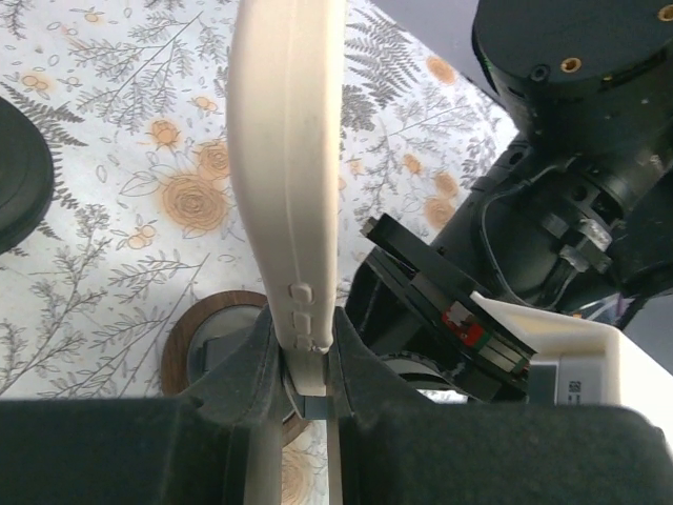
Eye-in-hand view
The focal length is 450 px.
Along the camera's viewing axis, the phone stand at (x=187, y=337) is 24.6 centimeters out.
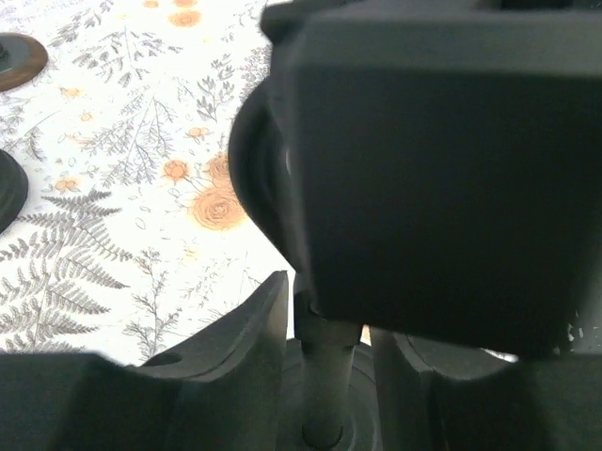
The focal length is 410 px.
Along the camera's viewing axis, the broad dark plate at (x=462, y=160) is 4.7 centimeters out.
